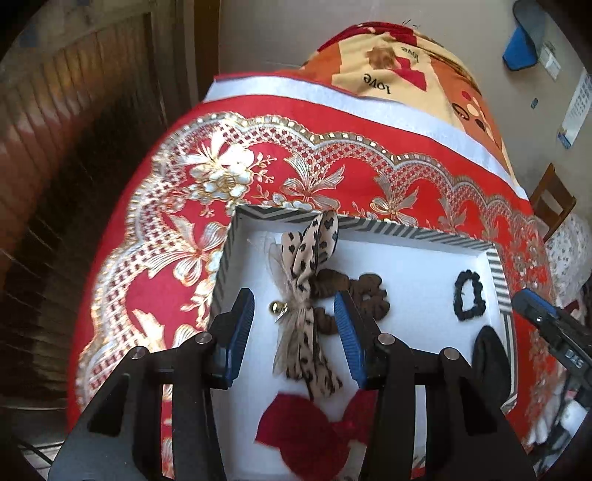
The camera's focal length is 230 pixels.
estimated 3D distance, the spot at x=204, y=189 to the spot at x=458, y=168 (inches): 14.4
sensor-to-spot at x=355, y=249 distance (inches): 8.6
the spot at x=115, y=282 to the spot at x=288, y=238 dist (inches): 6.7
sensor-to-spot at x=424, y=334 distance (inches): 7.3
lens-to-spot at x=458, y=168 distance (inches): 10.9
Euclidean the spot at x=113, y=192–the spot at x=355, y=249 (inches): 16.0
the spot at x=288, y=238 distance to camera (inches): 7.2
